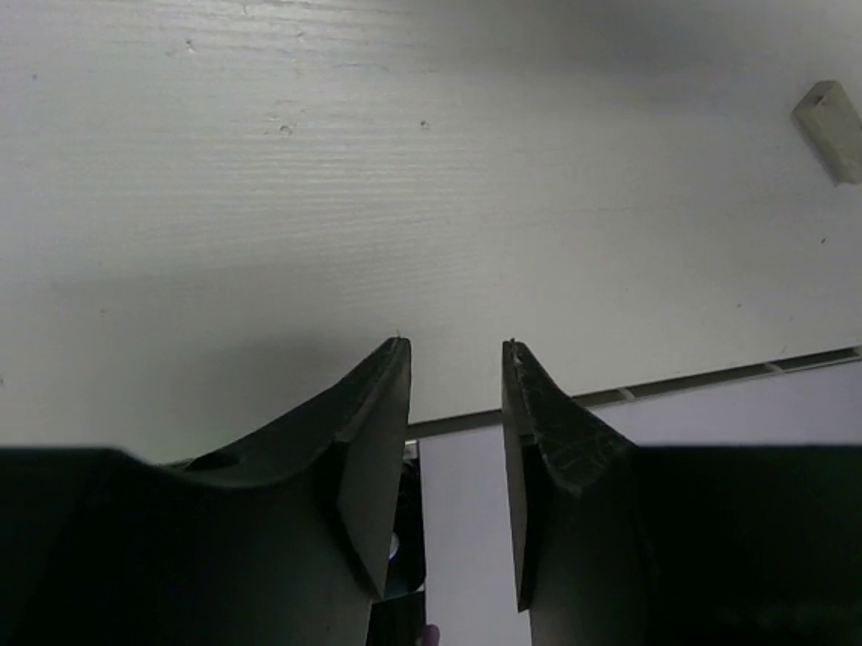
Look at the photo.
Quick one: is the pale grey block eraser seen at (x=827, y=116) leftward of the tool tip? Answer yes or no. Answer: No.
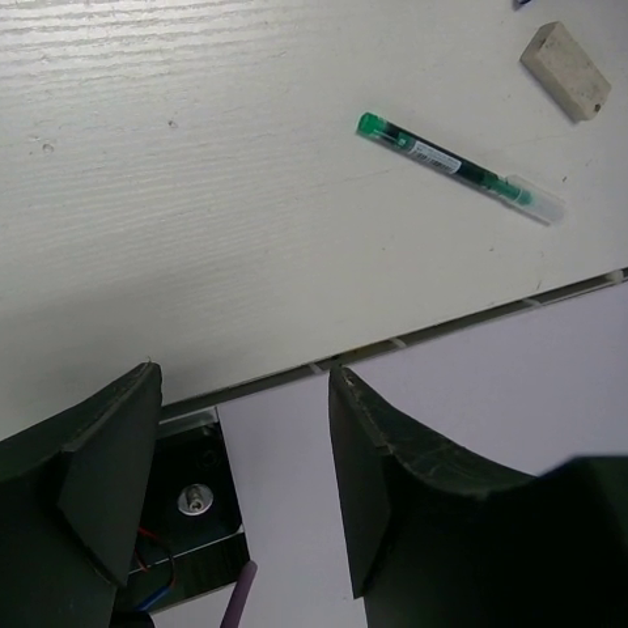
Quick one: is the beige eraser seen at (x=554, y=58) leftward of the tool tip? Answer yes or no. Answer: No.
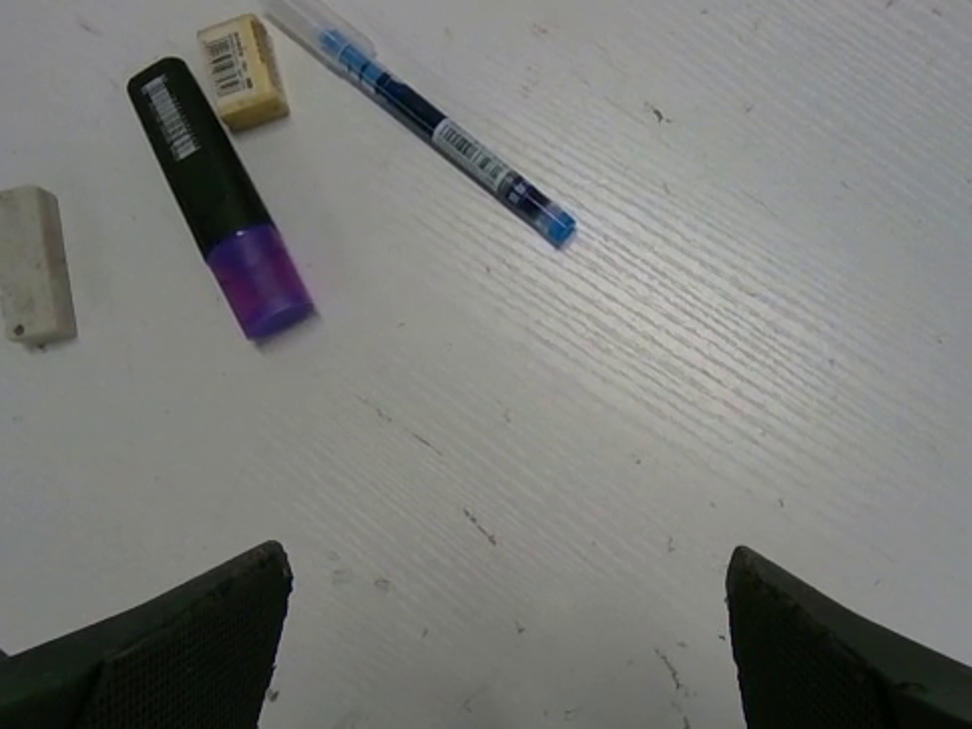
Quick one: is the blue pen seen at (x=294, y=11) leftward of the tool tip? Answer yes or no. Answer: Yes.
